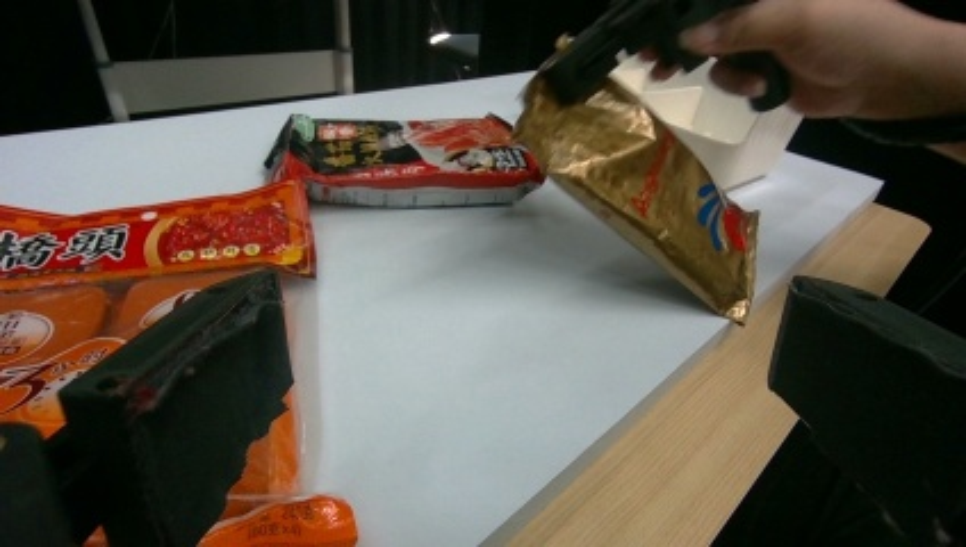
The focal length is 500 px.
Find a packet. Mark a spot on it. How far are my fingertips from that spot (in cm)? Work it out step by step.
Where the fingertips would meet: pixel (528, 302), depth: about 11.2 cm
Packet: pixel (604, 147), depth: about 26.5 cm
Forward = object depth - fingertip depth = 26.5 - 11.2 = 15.3 cm
Right of the fingertips: about 5.6 cm
Down from the fingertips: about -7.4 cm
Distance = sqrt(forward^2 + right^2 + down^2) = sqrt(15.3^2 + 5.6^2 + (-7.4)^2) = 17.9 cm
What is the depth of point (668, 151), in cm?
27.8
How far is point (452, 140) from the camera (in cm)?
40.3
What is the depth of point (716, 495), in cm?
22.0
